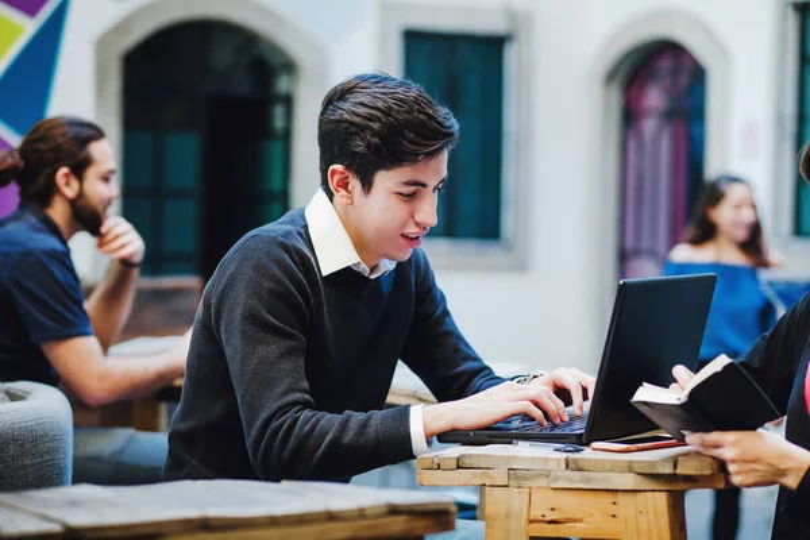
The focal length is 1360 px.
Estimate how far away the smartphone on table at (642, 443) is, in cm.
221.5
